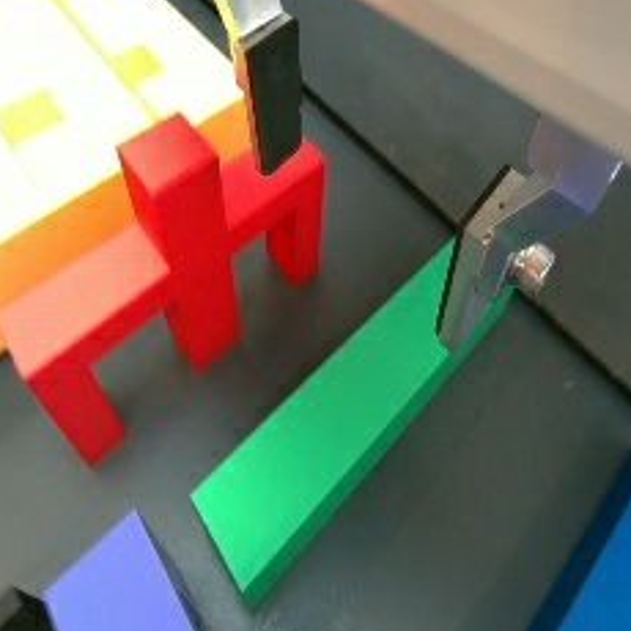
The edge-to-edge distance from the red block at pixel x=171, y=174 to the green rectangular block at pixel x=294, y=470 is 5.5 cm.
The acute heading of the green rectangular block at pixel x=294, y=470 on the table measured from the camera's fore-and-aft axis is 47°.
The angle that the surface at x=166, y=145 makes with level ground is 0°.
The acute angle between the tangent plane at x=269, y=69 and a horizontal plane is 88°.
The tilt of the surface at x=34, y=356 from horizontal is 2°.
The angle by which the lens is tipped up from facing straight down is 36°.
